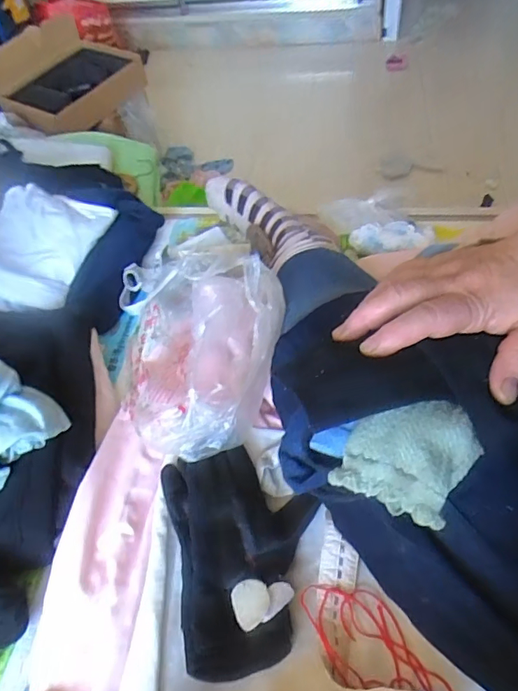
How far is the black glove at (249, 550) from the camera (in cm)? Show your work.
Opposite edges: (233, 447), (264, 669)
Real size: about 21.5 cm
Apparent size = sqrt((264 - 233)^2 + (669 - 447)^2) = 224 px
Focal length: about 480 px
Depth = focal length * real size / apparent size = 480 * 21.5 / 224 = 46.1 cm
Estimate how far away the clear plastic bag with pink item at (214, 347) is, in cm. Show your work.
Opposite edges: (202, 235), (201, 458)
Real size: about 26.5 cm
Apparent size = sqrt((202 - 201)^2 + (458 - 235)^2) = 223 px
Depth = focal length * real size / apparent size = 480 * 26.5 / 223 = 57.0 cm
